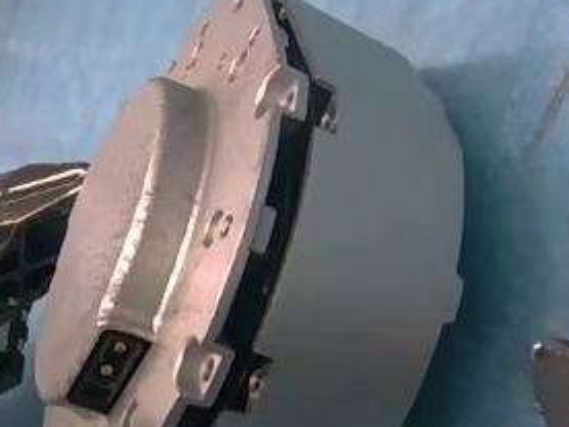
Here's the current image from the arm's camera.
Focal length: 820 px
The direct distance between the wall at [355, 316] and the spot at [442, 126] works out to 1.2 in.
The wall at [355, 316] sits 3.9 in from the camera.
From where the picture was taken, the spot at [442, 126] is about 4.5 in away.
The image puts the spot at [159, 93] at a depth of 4.5 in.
The spot at [429, 64] appears at a camera distance of 6.0 in.
From the look of it, the spot at [384, 423] is 4.1 in from the camera.
The real-world distance between the spot at [196, 316] and the spot at [308, 382] is approximately 0.6 in.
The spot at [308, 382] sits 3.9 in from the camera.
